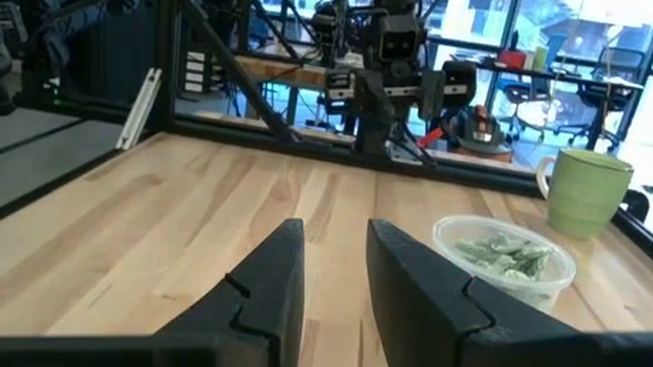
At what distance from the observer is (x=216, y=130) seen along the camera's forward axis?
2.579 ft

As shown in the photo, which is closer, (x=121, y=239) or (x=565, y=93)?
(x=121, y=239)

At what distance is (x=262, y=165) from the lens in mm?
701

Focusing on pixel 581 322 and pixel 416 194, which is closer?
pixel 581 322

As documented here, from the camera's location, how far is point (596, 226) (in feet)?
2.011

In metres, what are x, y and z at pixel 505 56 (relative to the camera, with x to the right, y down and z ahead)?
(1.590, -1.135, 4.154)

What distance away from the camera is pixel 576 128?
14.271 feet

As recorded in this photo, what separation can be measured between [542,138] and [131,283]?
4617mm

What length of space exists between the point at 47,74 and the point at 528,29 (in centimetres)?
448.4

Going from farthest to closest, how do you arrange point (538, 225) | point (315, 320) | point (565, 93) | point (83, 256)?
point (565, 93) > point (538, 225) > point (83, 256) > point (315, 320)

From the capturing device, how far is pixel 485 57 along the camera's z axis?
425.2 centimetres

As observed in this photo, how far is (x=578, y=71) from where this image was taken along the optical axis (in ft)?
14.342

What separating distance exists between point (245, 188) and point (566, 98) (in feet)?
14.426

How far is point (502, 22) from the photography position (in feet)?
14.403

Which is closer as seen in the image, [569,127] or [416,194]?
[416,194]

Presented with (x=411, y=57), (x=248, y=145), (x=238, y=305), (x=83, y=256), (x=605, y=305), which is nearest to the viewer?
(x=238, y=305)

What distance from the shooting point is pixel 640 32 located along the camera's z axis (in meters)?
4.254

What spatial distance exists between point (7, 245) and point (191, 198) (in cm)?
20.1

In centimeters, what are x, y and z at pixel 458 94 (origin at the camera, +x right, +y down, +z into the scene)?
(16.6, -11.3, 59.1)

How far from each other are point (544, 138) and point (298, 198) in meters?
4.360

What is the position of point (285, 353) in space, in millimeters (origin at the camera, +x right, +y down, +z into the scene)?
(-6, 23, 64)

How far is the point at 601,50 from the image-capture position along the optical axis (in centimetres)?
432.5

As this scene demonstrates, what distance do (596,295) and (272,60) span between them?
1488mm
